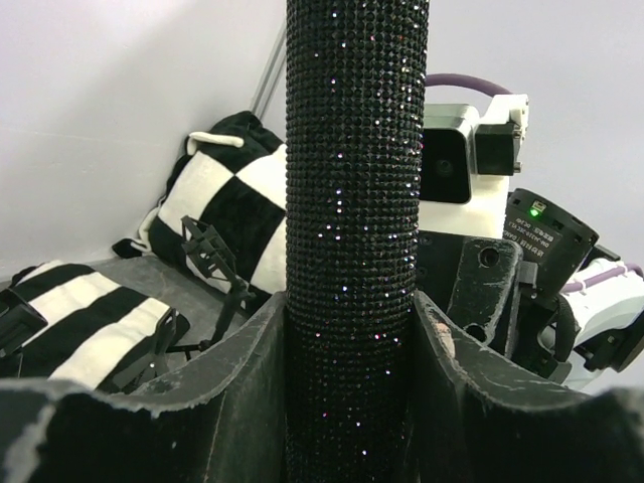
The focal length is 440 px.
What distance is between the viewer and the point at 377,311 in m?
0.11

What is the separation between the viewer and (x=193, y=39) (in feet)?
2.62

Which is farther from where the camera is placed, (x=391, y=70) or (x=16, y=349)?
(x=16, y=349)

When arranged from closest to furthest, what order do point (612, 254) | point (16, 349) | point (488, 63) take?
point (16, 349) < point (612, 254) < point (488, 63)

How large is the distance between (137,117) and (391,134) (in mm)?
788

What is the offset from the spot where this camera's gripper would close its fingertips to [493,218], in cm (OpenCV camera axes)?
(7.1, -3.0, 4.9)

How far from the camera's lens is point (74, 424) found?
34 millimetres

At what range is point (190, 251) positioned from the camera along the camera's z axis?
0.51 meters

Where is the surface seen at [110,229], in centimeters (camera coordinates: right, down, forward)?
(-41.1, -2.2, 87.8)

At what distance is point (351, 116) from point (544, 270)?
0.600 ft

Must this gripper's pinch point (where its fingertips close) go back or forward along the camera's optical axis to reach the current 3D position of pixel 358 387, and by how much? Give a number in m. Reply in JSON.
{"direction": "back", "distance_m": 0.038}

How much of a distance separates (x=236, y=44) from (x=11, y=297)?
69.1 cm

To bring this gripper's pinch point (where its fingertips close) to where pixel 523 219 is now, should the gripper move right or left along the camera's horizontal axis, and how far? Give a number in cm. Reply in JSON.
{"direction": "right", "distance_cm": 10.7}

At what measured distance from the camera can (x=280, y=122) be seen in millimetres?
1011

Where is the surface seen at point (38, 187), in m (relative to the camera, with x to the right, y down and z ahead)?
(-0.443, -0.084, 0.714)

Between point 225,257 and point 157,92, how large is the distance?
16.95 inches

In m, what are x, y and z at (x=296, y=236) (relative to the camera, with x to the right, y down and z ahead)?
(-0.007, -0.001, 0.117)

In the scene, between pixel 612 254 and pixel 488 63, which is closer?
pixel 612 254

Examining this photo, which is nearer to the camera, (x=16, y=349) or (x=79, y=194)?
(x=16, y=349)

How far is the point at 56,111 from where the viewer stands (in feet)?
2.20

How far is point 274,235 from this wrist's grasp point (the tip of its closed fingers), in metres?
0.67

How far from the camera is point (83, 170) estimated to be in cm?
76.1

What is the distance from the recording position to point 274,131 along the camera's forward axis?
1020 millimetres

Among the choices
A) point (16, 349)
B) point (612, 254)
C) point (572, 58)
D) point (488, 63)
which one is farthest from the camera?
point (488, 63)

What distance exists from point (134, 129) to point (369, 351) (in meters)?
0.80

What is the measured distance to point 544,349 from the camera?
27.2 cm
